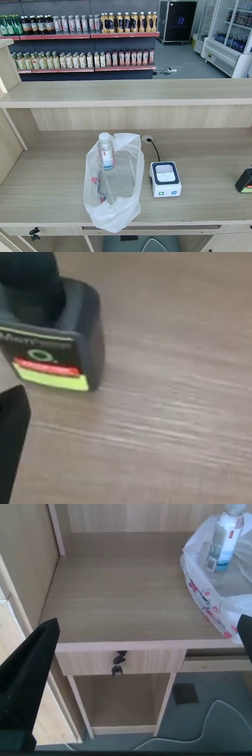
Tell me the distance from the camera to the surface at [170, 310]. (Unit: m)

Approximately 0.387 m.

How far apart are the surface at [183, 397] and the pump bottle at [38, 321] in real space, point to point (m)?

Approximately 0.139 m.

Out of the surface at [183, 414] and the pump bottle at [38, 321], which is closer in?

The pump bottle at [38, 321].

Estimate the real-world distance between the surface at [78, 314] and the surface at [61, 394]. (Unit: m)

Approximately 0.104 m.

